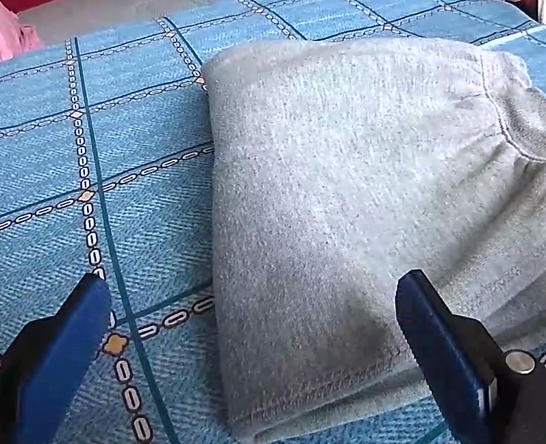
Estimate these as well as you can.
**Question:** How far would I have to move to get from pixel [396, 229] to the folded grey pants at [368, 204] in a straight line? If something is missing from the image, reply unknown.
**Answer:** roughly 0.017 meters

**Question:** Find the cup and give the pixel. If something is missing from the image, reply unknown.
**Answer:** unknown

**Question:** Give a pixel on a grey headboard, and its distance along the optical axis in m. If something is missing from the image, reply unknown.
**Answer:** unknown

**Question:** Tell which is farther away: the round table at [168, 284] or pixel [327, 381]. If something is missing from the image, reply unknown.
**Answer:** unknown

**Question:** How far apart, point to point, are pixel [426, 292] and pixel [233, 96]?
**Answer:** Around 0.165 meters.

